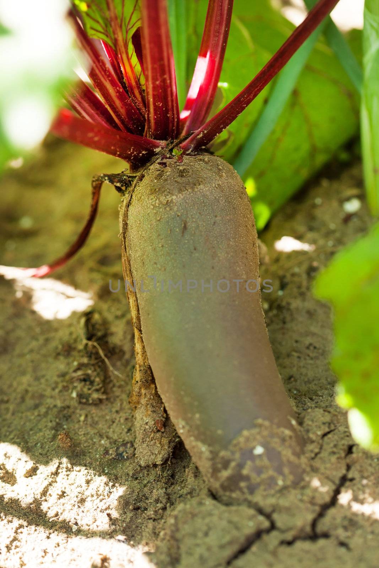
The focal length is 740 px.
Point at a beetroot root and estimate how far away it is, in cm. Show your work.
Pixel: (208, 322)
Opposite edges: (166, 160), (251, 492)
Apparent size = √((251 - 166)² + (492 - 160)²) = 343 px
Physical size ≈ 13.5 cm
Distance = focal length × physical size / apparent size = 740 × 13.5 / 343 = 29.1 cm
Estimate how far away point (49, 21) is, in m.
0.24
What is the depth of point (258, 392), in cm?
27.9
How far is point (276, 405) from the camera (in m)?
0.28
